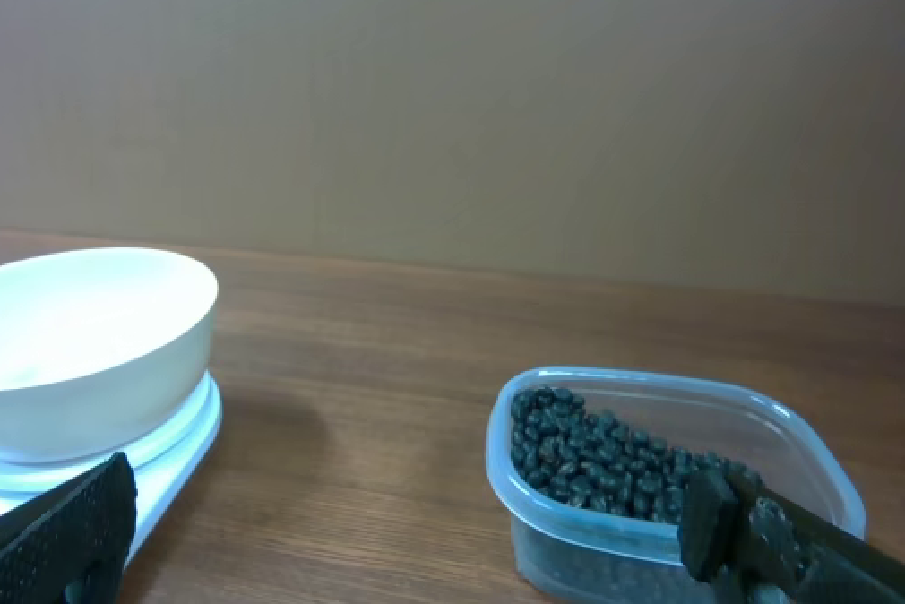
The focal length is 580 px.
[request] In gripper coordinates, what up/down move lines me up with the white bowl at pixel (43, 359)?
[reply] down: 0.133 m
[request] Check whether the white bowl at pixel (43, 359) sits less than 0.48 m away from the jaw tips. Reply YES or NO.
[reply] YES
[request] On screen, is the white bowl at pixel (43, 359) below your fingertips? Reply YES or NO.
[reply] NO
